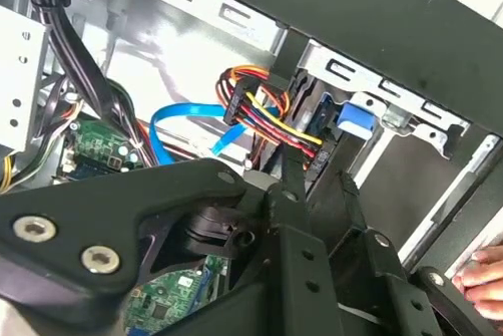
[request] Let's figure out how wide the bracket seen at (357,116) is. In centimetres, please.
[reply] 1.9 cm
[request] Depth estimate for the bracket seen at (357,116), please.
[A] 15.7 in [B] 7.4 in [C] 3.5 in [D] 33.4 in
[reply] B
